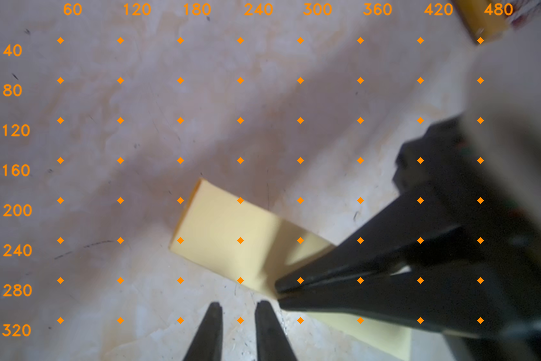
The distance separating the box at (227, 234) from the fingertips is 0.037 metres.
